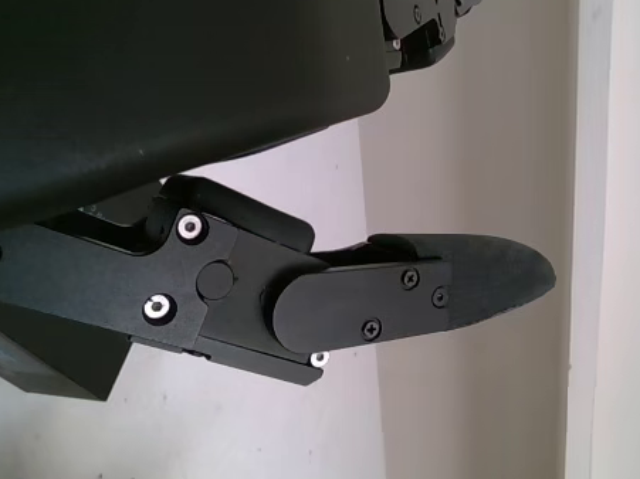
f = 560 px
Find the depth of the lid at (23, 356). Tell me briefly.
Depth: 170 mm.
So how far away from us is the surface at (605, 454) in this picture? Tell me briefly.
About 524 mm from the camera.
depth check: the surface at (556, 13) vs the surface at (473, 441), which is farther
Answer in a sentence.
The surface at (473, 441) sits farther back.
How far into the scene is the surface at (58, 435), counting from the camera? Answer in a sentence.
The surface at (58, 435) sits about 213 mm away.
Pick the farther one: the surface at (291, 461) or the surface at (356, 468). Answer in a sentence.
The surface at (356, 468), it's more distant.
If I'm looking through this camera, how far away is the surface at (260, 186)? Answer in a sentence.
It's about 335 mm away.
